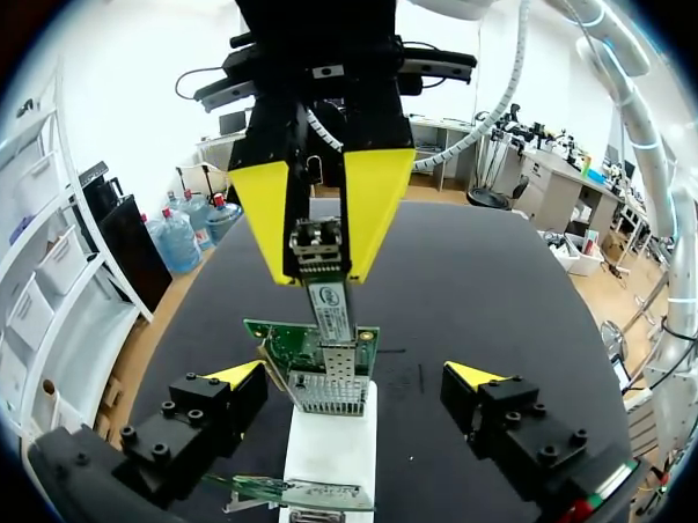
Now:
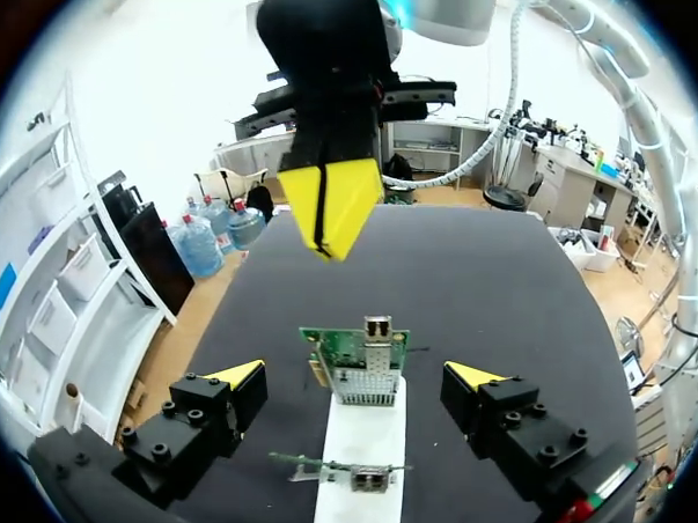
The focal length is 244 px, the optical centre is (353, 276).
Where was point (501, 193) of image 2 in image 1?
[485, 195]
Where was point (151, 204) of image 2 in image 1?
[130, 196]
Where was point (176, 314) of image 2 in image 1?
[153, 310]
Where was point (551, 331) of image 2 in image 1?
[539, 333]
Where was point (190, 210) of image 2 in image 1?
[170, 204]
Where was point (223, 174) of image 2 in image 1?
[205, 168]
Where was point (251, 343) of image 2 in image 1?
[212, 340]
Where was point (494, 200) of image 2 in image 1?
[478, 202]
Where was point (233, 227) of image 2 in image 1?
[211, 222]
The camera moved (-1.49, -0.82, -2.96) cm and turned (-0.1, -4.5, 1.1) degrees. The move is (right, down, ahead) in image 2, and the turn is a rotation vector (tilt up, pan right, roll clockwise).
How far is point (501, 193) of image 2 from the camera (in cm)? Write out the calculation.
Match in image 1: (485, 195)
Lens distortion: too large to triangulate
Depth ≈ 138.9 cm
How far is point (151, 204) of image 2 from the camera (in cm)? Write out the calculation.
Match in image 1: (130, 196)
Lens distortion: too large to triangulate
Depth ≈ 108.6 cm
